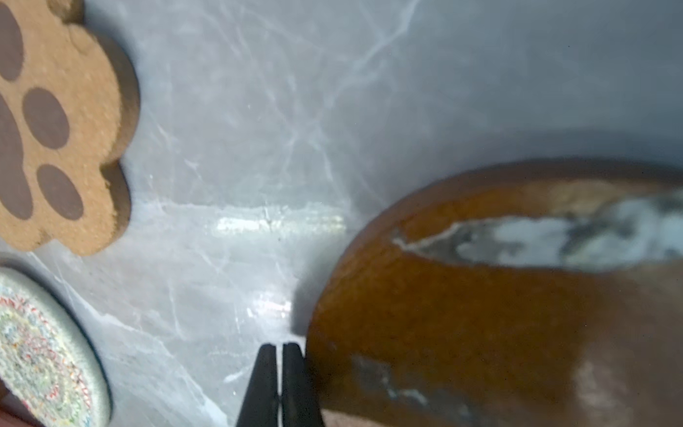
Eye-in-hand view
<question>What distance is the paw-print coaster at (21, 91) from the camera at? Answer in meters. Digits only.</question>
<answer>0.09</answer>
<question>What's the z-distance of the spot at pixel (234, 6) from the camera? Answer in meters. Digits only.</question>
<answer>0.07</answer>
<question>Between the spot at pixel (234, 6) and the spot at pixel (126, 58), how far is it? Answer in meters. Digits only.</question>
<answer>0.04</answer>
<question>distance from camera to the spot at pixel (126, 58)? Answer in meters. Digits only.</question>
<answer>0.08</answer>
